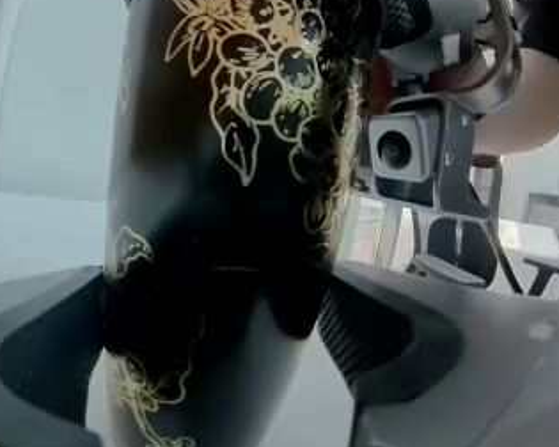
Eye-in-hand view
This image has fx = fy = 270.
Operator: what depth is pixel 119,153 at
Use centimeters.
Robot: Roughly 7.4 cm from the viewpoint.
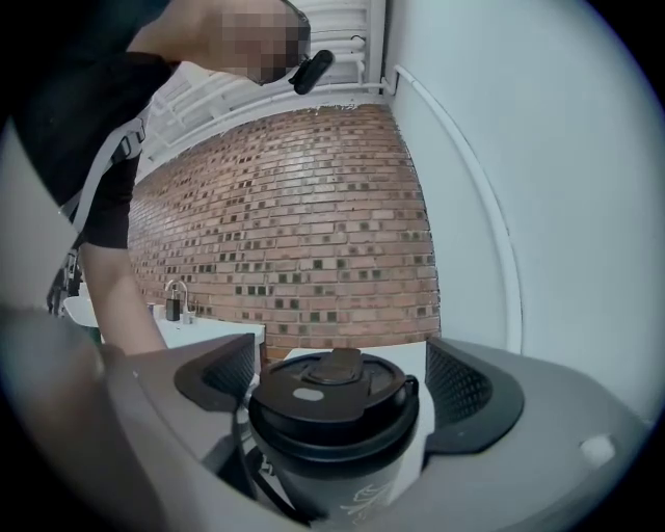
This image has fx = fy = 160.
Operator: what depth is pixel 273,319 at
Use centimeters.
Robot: Roughly 70.2 cm from the viewpoint.
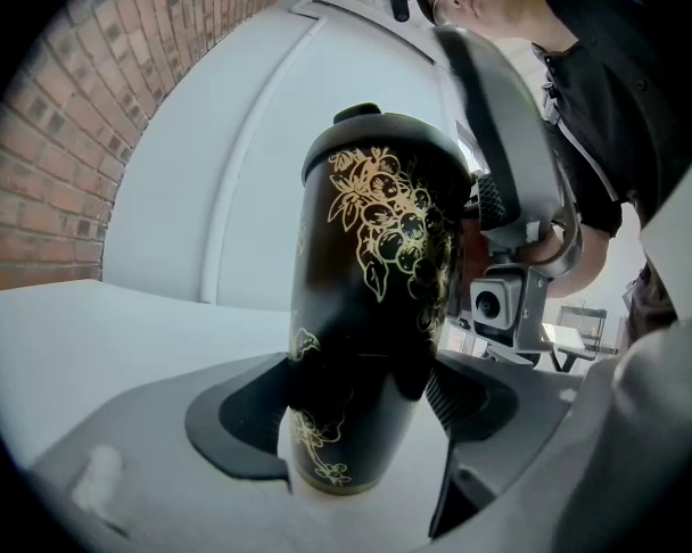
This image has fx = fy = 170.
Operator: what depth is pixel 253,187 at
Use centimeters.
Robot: Roughly 44.5 cm from the viewpoint.
